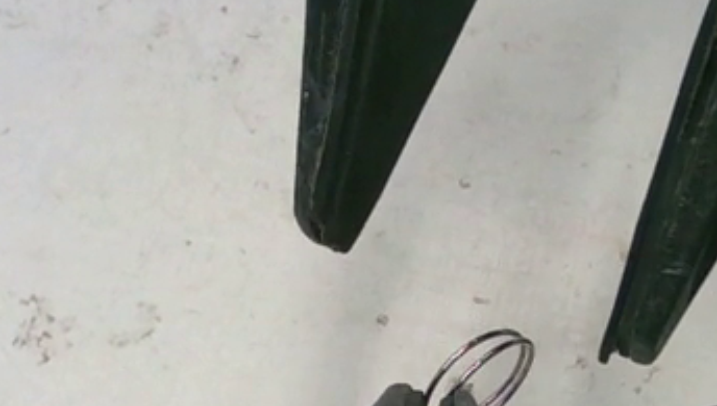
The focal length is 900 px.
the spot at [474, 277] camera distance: 39.1 centimetres
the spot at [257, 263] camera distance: 42.0 centimetres
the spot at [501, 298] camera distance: 38.3 centimetres
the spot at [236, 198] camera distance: 44.4 centimetres
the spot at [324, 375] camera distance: 38.0 centimetres
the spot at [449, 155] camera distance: 43.2 centimetres
